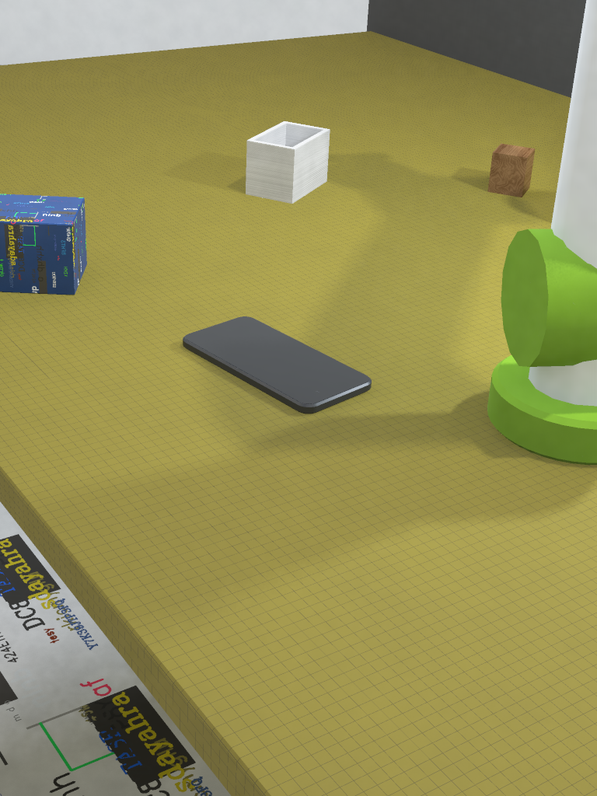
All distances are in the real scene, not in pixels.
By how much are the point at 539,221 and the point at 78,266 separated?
0.507 metres

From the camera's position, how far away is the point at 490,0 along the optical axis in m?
1.875

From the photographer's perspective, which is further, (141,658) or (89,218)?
(89,218)

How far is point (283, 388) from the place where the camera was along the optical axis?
0.916 metres

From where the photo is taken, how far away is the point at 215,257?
116.4 centimetres

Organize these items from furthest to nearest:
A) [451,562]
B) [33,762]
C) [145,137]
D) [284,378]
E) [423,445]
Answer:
1. [145,137]
2. [33,762]
3. [284,378]
4. [423,445]
5. [451,562]

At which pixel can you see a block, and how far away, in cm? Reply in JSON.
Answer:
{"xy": [511, 170], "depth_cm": 135.8}

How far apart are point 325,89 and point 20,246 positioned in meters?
0.829

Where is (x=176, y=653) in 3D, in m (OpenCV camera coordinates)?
(-0.066, 0.138, 0.657)

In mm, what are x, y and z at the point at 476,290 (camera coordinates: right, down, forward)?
(165, -100, 1123)

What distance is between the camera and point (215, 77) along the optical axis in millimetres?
1791

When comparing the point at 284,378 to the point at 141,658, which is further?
the point at 284,378

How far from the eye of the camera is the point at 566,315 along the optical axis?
31.79 inches

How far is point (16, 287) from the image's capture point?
106.6 centimetres

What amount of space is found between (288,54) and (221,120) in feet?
1.363

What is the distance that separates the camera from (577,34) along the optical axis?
5.727ft

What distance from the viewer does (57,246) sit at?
41.26 inches

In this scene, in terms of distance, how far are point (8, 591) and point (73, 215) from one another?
2.533ft
